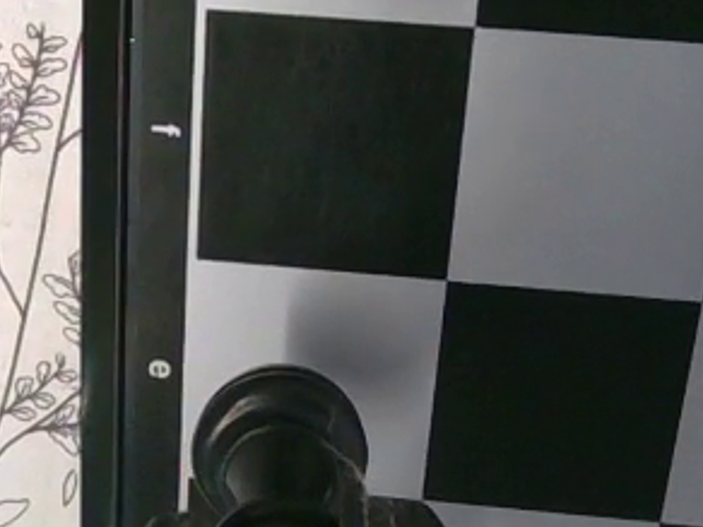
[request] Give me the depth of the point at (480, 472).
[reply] The camera is 5.5 inches from the point at (480, 472).
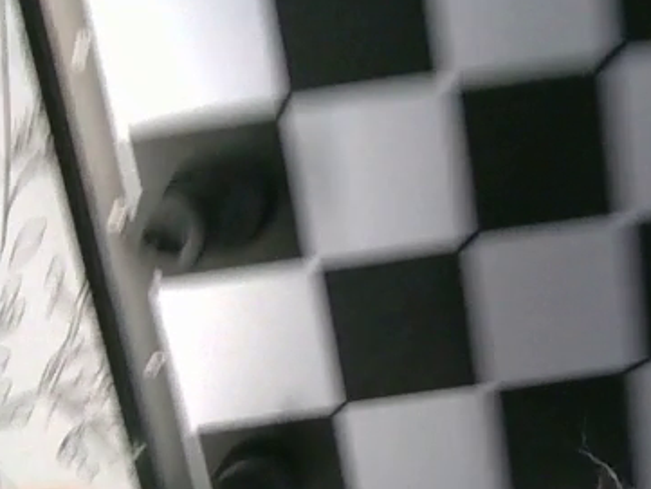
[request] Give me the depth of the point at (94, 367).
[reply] The camera is 7.2 inches from the point at (94, 367).
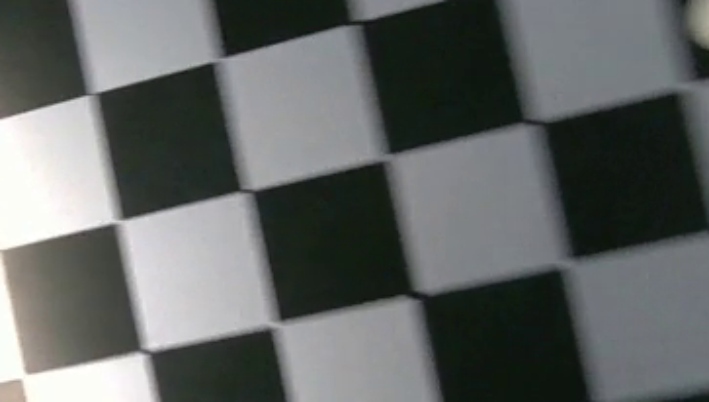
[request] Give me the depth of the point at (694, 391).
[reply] The camera is 7.4 inches from the point at (694, 391).
